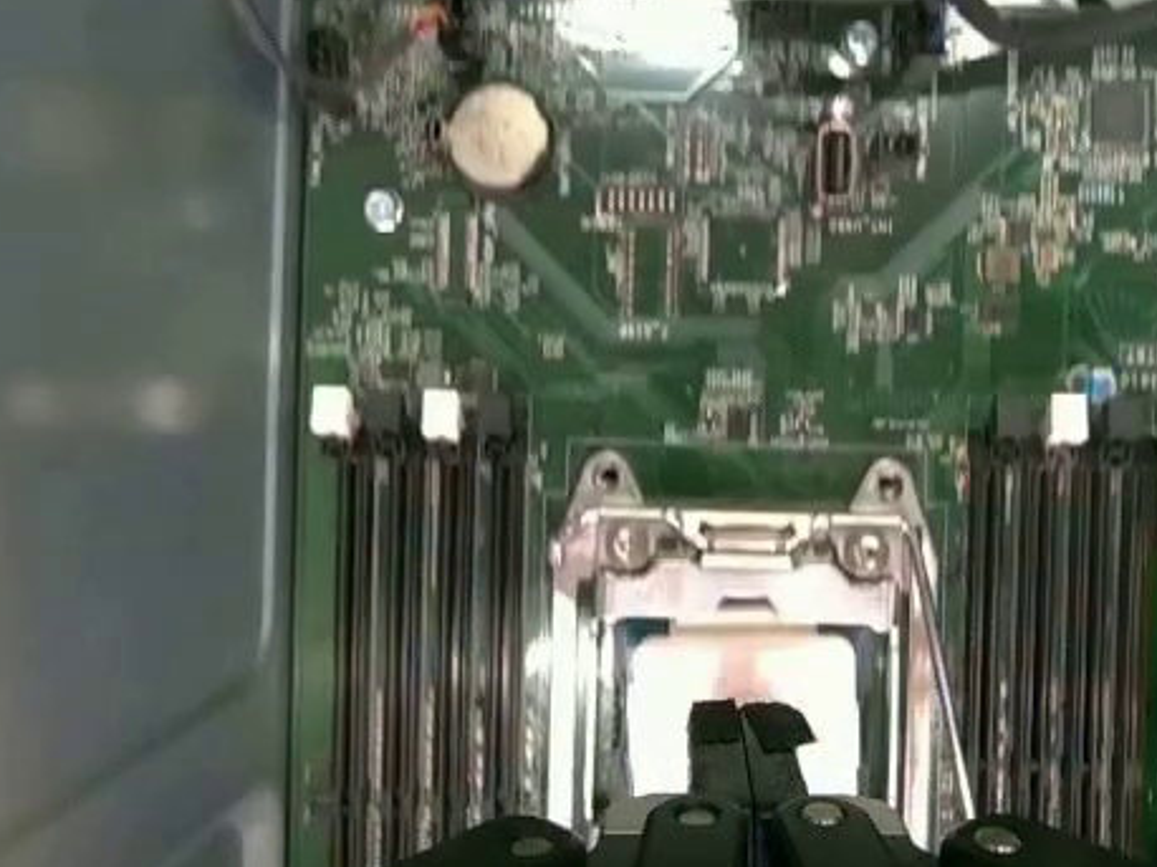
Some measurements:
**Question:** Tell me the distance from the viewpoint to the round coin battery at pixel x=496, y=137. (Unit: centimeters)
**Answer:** 19.4 cm

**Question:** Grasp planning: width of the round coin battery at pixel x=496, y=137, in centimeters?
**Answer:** 2.0 cm

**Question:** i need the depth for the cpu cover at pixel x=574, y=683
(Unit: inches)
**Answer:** 7.8 in

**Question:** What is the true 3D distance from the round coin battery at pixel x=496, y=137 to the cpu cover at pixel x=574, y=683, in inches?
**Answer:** 4.2 in

